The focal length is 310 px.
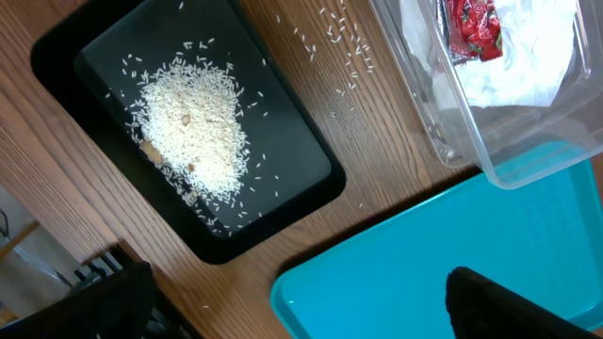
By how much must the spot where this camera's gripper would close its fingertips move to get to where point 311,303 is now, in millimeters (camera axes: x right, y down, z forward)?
(12, 144, 311)

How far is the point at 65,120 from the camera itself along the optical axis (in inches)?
12.56

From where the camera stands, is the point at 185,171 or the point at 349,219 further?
the point at 349,219

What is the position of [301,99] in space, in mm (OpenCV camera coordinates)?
(-2, -75, 324)

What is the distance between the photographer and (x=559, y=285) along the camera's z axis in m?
0.42

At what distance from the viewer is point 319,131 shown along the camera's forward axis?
0.34 meters

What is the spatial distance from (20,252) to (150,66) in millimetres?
1395

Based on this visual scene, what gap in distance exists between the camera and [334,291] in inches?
15.81

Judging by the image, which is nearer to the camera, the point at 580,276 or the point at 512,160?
the point at 512,160

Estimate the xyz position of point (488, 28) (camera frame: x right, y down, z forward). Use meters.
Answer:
(0.167, -0.127, 0.273)

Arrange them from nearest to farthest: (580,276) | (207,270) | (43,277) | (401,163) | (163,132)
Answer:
(163,132), (401,163), (207,270), (580,276), (43,277)

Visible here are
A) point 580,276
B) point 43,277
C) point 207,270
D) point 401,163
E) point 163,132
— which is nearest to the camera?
point 163,132

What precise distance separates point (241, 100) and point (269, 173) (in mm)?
86

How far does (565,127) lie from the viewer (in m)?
0.33

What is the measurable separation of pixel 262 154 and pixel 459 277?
272mm

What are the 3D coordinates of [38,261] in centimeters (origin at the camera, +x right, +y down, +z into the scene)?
(-106.8, 36.8, 122.1)

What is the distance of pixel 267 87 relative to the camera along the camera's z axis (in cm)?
31.8

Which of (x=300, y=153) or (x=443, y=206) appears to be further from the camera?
(x=443, y=206)

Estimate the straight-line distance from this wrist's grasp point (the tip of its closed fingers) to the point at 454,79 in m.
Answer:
0.21

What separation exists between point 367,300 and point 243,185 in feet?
0.75

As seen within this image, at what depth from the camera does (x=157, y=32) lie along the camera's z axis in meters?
0.30

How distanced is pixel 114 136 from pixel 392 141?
0.30m

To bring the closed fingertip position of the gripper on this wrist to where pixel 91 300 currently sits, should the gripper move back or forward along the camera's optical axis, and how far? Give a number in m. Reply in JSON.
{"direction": "back", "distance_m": 0.028}

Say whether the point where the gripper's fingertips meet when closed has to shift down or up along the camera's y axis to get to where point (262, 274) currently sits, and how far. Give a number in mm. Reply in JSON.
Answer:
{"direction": "down", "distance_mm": 100}

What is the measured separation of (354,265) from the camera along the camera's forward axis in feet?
1.28

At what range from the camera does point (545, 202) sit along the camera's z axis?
0.38 m

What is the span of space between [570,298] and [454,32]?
418mm
